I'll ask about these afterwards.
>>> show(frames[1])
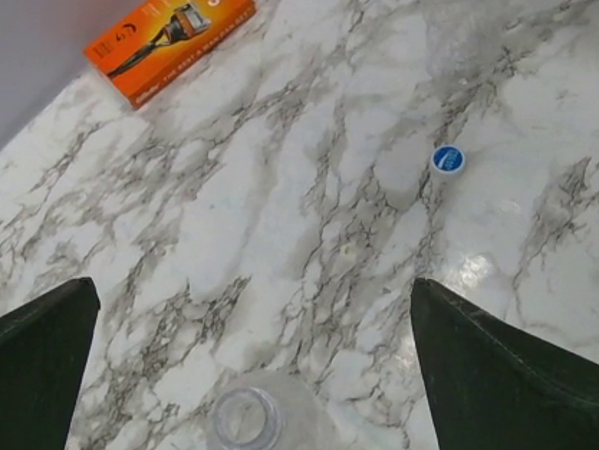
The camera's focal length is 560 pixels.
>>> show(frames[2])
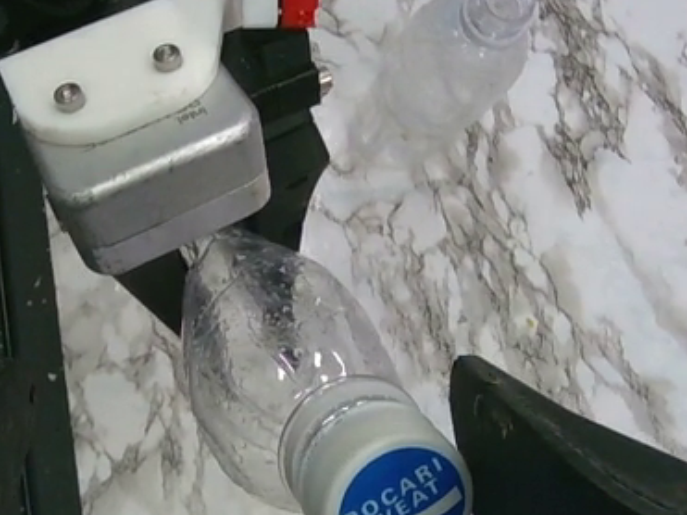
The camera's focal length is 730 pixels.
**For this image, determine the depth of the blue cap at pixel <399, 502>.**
Around 127 millimeters

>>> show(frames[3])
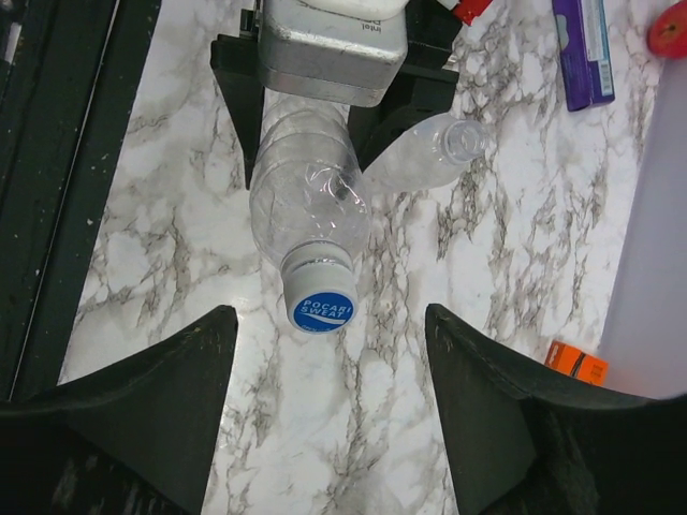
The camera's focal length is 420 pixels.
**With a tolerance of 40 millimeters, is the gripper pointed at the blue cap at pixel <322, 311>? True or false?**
True

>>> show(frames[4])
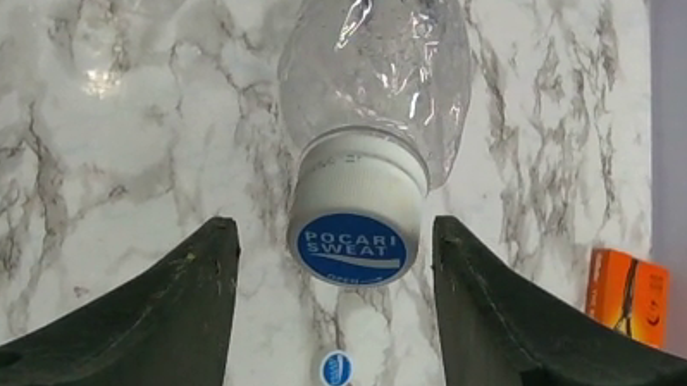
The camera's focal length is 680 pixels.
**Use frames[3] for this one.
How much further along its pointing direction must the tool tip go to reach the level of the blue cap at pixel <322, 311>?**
Around 13 millimeters

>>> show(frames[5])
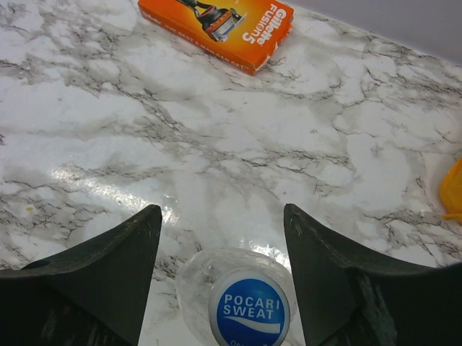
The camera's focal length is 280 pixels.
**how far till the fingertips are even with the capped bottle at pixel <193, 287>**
Around 18 millimeters

